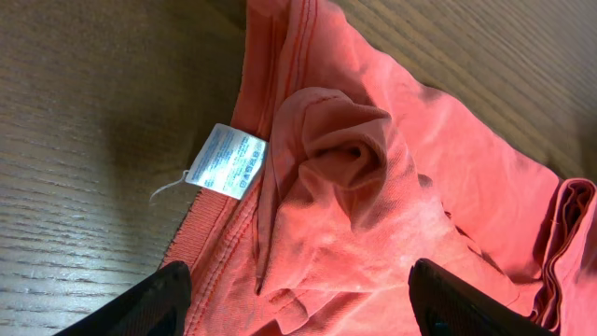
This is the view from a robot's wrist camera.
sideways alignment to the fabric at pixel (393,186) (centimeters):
4.4 right
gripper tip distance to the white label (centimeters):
7.1
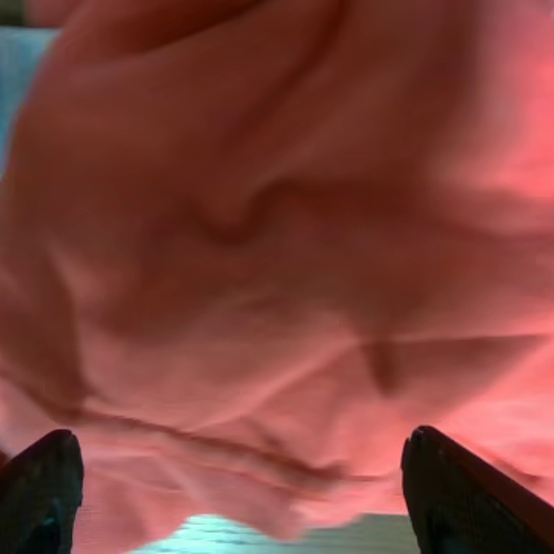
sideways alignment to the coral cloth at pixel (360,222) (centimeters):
3.1 right
